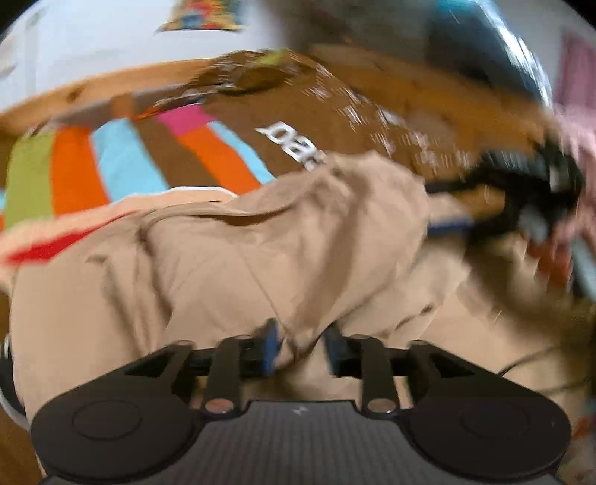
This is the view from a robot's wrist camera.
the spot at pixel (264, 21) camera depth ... 56.5 centimetres
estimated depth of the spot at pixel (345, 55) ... 62.1 centimetres
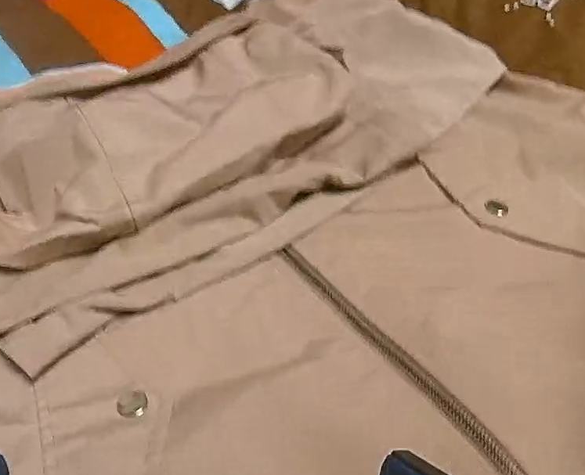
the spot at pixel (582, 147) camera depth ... 37.2 centimetres
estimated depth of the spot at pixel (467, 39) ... 45.8 centimetres
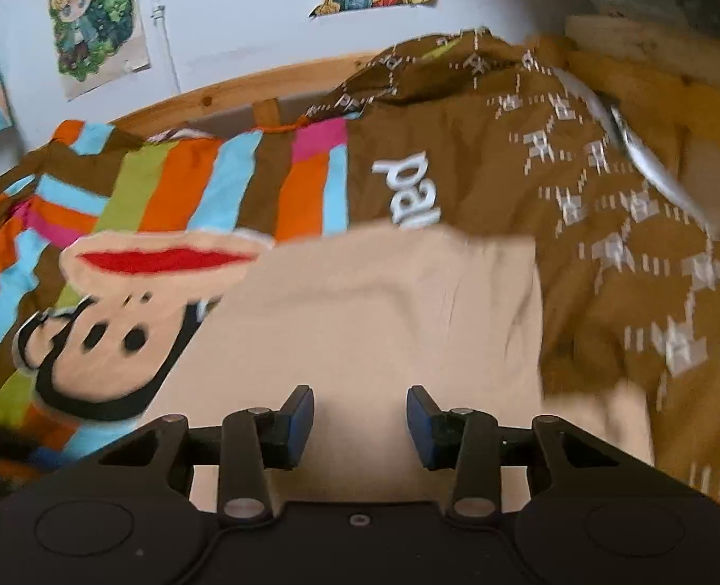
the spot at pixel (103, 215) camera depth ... 52.5 centimetres
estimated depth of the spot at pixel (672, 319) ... 18.5 centimetres
